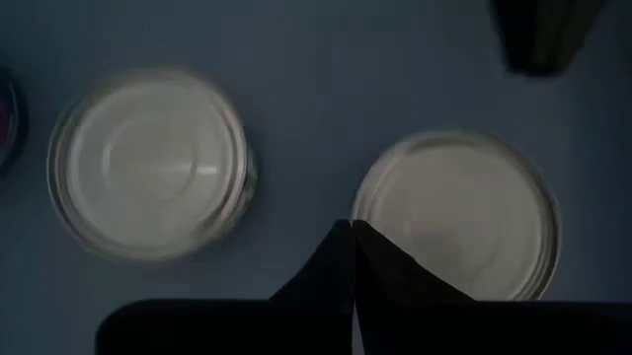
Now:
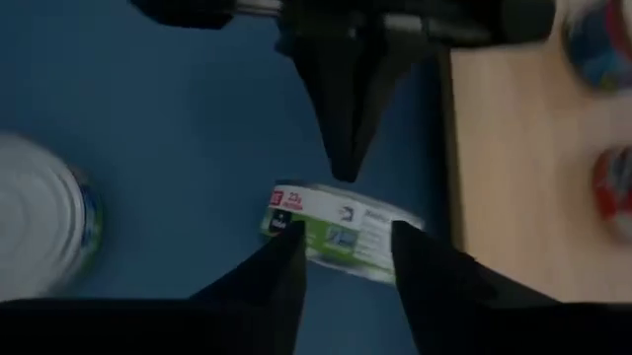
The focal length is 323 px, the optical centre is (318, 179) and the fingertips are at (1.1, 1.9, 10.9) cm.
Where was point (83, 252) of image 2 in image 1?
[244, 197]
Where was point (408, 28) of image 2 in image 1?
out of view
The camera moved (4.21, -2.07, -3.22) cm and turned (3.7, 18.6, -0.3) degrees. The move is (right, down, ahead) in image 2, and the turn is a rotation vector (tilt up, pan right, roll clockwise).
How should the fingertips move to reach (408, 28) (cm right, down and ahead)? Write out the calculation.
Match in image 1: out of view, so can't triangulate
Estimated depth ≈ 14.3 cm
Right of the camera = (x − centre x) × depth ÷ focal length = (408 − 318) × 14.3 ÷ 323 = 4.0 cm
Down from the camera = (y − centre y) × depth ÷ focal length = (28 − 179) × 14.3 ÷ 323 = -6.7 cm
From the fingertips = (right, down, depth) − fingertips = (4.0, -6.7, 14.3) − (1.1, 1.9, 10.9) = (2.9, -8.6, 3.4) cm
Would closing now pinch that exact spot? no
